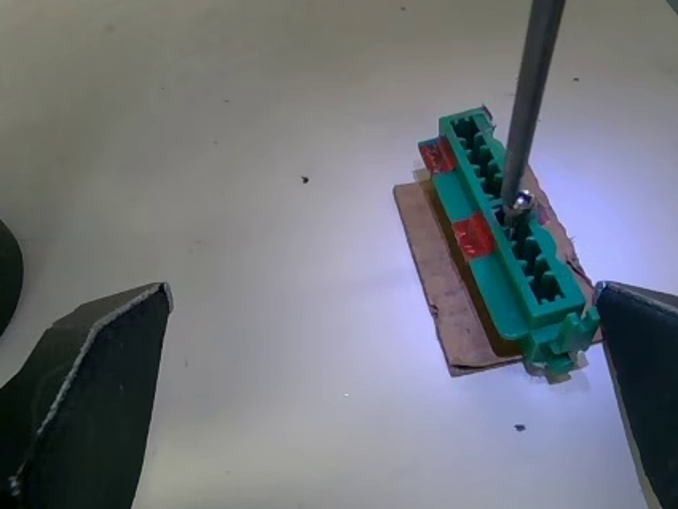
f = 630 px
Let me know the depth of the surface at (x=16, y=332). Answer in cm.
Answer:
It's about 11.5 cm away.
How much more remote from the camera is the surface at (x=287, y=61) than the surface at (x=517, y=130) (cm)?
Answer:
About 6.5 cm further away.
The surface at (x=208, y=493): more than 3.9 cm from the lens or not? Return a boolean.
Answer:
True
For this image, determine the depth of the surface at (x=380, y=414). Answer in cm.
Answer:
9.9 cm, roughly.
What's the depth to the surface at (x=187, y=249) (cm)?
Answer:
It's 12.1 cm away.
